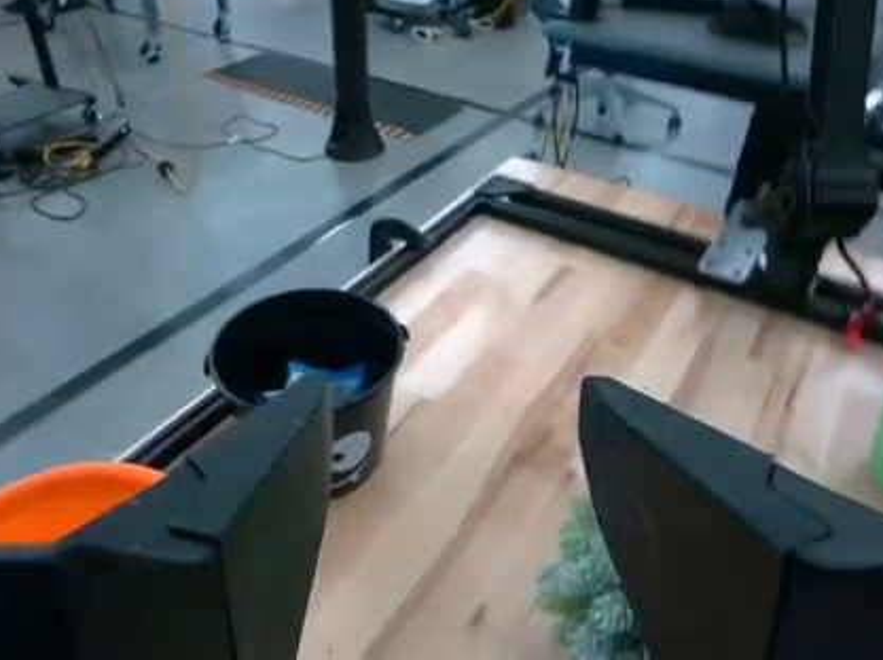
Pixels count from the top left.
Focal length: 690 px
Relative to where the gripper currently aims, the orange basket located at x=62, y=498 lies 8 in to the left and 8 in down.
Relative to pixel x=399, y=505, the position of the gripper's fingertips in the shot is higher.
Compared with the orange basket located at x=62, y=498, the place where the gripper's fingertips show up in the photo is higher.
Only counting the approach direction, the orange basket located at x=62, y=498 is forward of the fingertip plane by 9 in.
